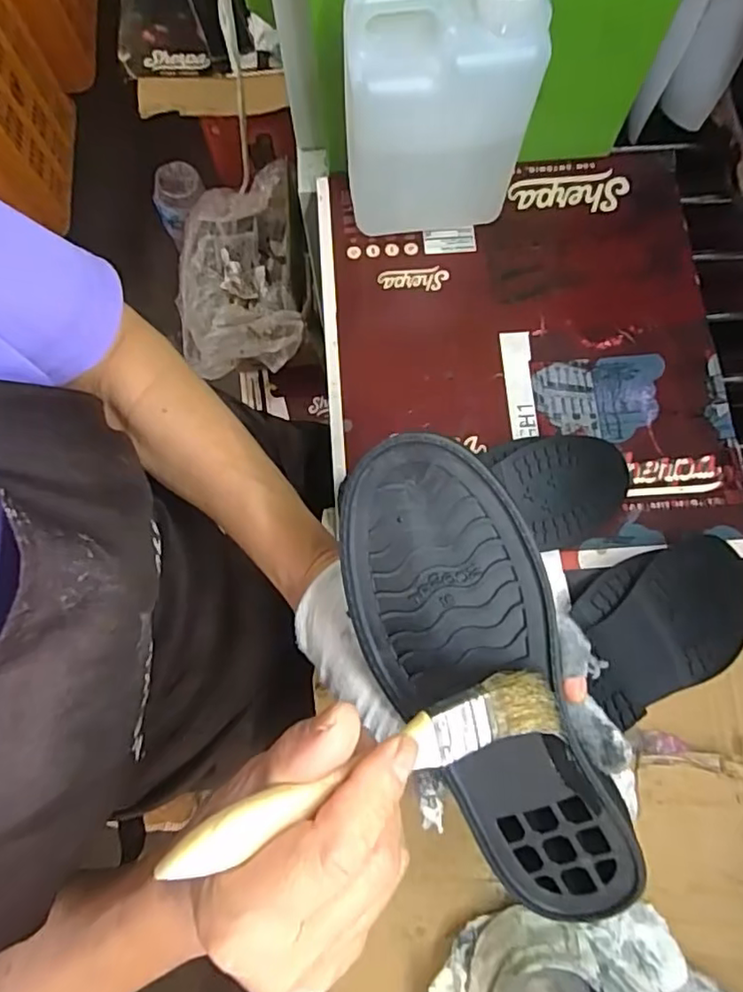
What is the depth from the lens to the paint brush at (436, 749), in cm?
20.5
